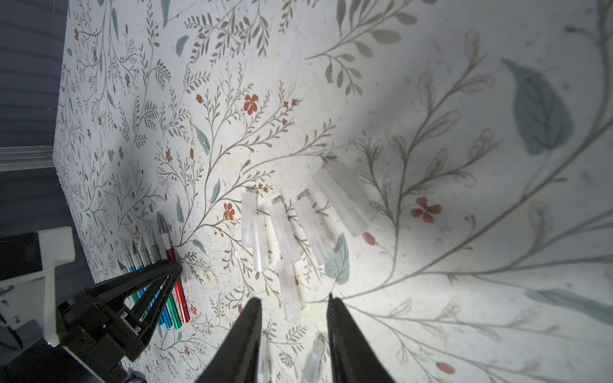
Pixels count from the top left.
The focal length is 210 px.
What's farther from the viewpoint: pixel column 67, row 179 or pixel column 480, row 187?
Pixel column 67, row 179.

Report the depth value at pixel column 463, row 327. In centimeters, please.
10.4 cm.

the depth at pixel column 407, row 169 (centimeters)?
10.6 cm.

